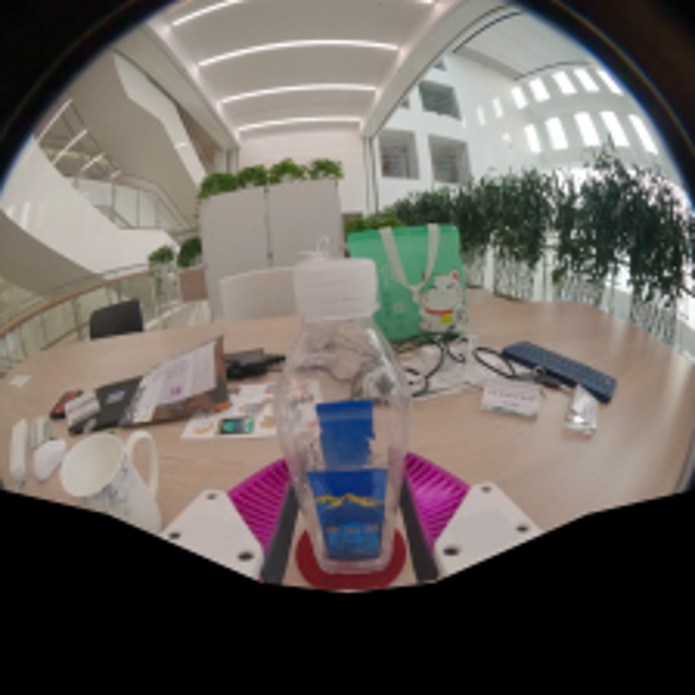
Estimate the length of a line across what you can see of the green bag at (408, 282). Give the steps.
Real size ~ 23.0 cm
Opposite edges: (401, 228), (415, 333)
Size in the image = sqrt((415 - 401)**2 + (333 - 228)**2) = 106 px
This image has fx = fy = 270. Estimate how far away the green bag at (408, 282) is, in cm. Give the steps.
Depth = focal length * real size / size in the image = 270 * 23.0 / 106 = 58.6 cm
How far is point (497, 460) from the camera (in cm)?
22.7
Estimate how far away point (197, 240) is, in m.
2.655
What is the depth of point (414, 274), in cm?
55.1
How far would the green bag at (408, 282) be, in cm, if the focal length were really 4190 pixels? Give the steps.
Depth = focal length * real size / size in the image = 4190 * 23.0 / 106 = 909.2 cm
